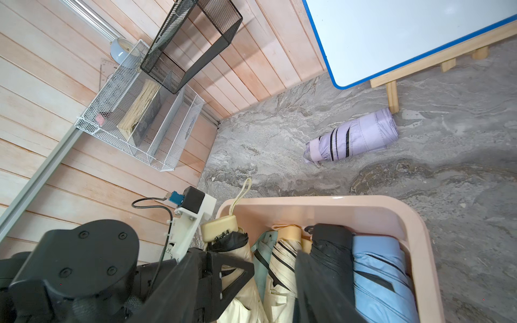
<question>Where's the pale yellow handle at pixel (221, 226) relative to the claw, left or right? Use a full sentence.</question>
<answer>Compared with the jaws, the pale yellow handle at pixel (221, 226) is off to the left.</answer>
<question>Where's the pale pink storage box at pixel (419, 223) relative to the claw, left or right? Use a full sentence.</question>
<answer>Compared with the jaws, the pale pink storage box at pixel (419, 223) is off to the right.</answer>
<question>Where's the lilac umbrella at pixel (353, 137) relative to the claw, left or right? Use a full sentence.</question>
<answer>Compared with the jaws, the lilac umbrella at pixel (353, 137) is off to the right.</answer>
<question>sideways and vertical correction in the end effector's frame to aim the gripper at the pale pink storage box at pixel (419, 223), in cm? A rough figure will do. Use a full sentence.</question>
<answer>In the gripper frame, pointing the fingers straight at the pale pink storage box at pixel (419, 223) calls for a shift of 15 cm right and 3 cm down.</answer>
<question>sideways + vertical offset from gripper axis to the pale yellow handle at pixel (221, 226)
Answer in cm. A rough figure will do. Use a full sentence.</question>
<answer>The sideways and vertical offset from the gripper's axis to the pale yellow handle at pixel (221, 226) is 4 cm left and 10 cm down.</answer>
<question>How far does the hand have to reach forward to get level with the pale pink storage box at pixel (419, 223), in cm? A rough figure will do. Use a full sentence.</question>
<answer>The pale pink storage box at pixel (419, 223) lies ahead of the gripper tips, along the gripper axis, by 6 cm.</answer>
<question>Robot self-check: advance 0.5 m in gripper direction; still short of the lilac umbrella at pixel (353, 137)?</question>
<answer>no</answer>
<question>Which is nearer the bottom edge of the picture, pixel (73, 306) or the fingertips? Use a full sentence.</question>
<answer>Pixel (73, 306) is nearer the bottom of the picture than the fingertips.</answer>
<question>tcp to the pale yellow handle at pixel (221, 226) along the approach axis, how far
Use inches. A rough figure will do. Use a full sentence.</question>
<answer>In the pointing direction, the distance still to close between the jaws and the pale yellow handle at pixel (221, 226) is 5 in.</answer>
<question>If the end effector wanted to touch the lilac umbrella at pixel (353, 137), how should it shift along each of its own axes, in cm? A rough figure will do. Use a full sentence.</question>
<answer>In the end effector's own frame, reaching the lilac umbrella at pixel (353, 137) takes a move of 20 cm right, 3 cm down and 27 cm forward.</answer>
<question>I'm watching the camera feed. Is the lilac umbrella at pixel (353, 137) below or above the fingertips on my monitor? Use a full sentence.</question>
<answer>The lilac umbrella at pixel (353, 137) appears above the fingertips in the photo.</answer>
